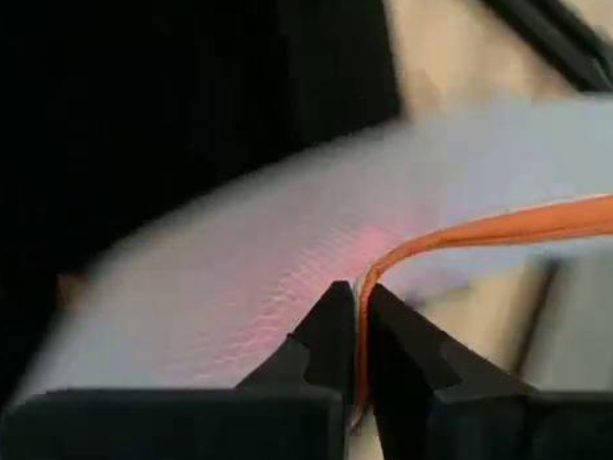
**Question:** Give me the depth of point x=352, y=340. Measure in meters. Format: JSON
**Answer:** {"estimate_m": 0.077}

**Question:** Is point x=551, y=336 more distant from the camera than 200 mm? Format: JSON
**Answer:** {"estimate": true}

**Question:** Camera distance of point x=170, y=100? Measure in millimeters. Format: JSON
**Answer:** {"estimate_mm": 307}

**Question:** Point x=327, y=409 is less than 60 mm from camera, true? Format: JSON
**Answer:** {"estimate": true}

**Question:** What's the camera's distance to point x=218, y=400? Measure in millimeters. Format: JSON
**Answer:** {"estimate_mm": 34}

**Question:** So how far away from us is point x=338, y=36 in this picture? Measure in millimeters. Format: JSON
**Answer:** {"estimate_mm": 298}

